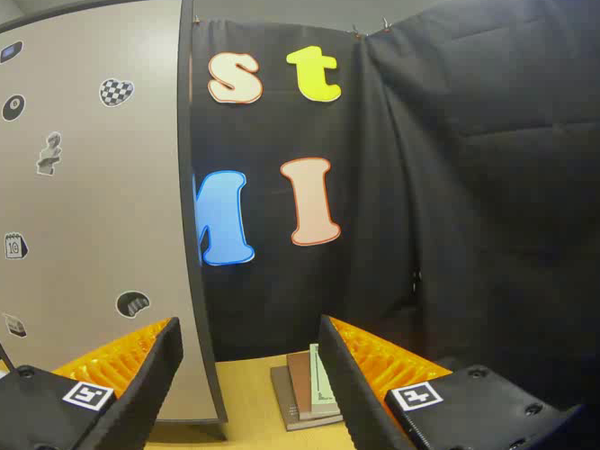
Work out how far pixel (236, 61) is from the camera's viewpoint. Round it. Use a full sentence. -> Pixel (236, 61) has a depth from the camera of 101 cm.
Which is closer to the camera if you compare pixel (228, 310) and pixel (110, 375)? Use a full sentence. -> Out of pixel (228, 310) and pixel (110, 375), closest to the camera is pixel (110, 375).
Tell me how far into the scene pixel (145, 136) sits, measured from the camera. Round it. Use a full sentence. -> The picture puts pixel (145, 136) at a depth of 31 cm.
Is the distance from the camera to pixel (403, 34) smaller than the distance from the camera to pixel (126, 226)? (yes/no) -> no
